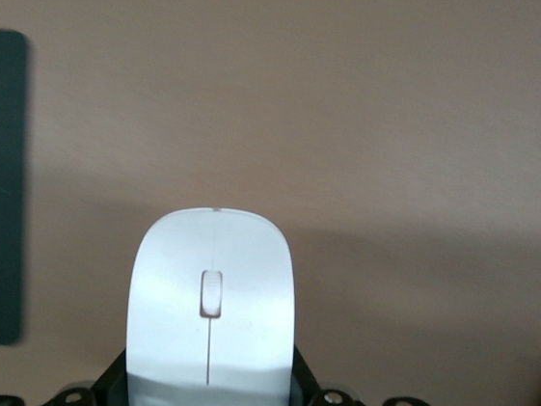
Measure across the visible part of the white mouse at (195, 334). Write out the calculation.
Real size ≈ 5.4 cm
Endpoints: (127, 334), (293, 334)
Size in the image = 293 − 127 = 166 px
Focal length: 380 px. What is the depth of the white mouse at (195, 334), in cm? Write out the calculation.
Distance from the camera = focal length × real size ÷ size in the image = 380 × 5.4 ÷ 166 = 12.4 cm
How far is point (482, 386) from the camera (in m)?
0.24
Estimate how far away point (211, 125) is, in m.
0.23
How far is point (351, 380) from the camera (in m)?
0.25
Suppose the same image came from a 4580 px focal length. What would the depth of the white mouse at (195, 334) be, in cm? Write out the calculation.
Distance from the camera = focal length × real size ÷ size in the image = 4580 × 5.4 ÷ 166 = 149.0 cm
